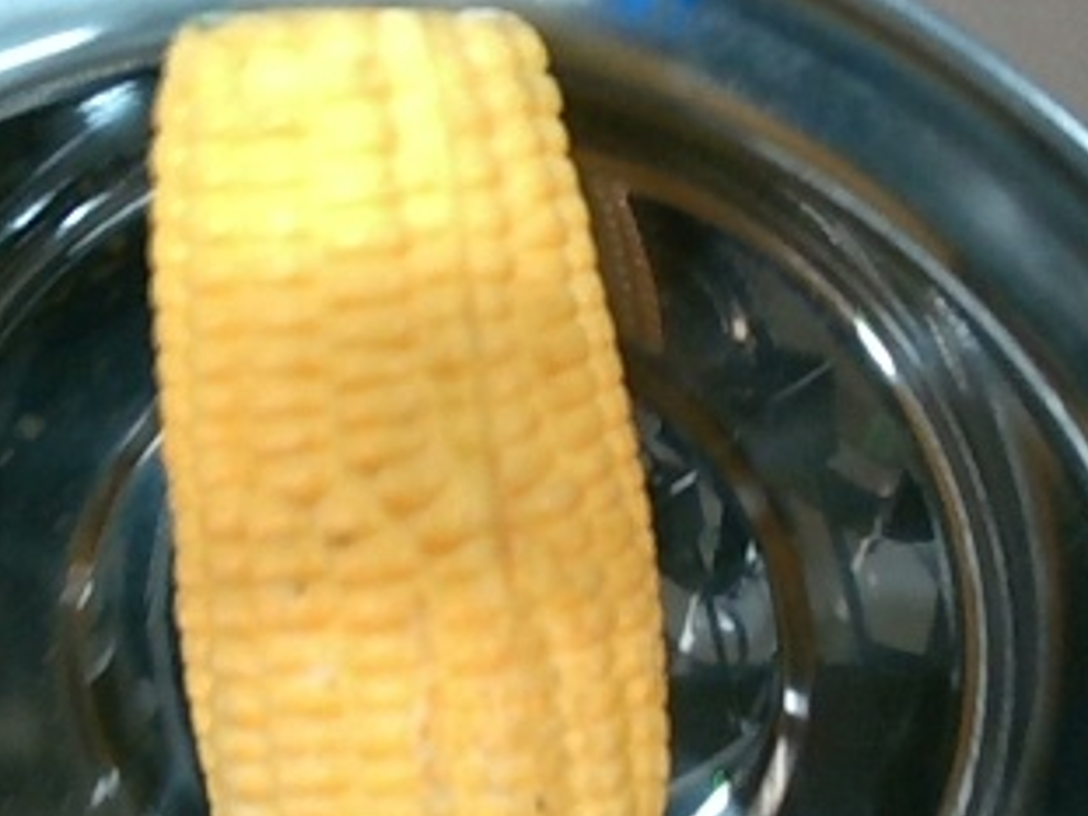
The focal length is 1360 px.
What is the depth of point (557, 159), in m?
0.126
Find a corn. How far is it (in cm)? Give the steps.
Position in the image: (400, 450)
Edge pixels: (186, 664), (660, 623)
Apparent span = √((660 − 186)² + (664 − 623)²) = 476 px
Actual span ≈ 4.4 cm
Depth = focal length × actual span ÷ apparent span = 1360 × 4.4 ÷ 476 = 12.6 cm
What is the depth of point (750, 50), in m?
0.134
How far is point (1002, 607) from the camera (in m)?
0.182
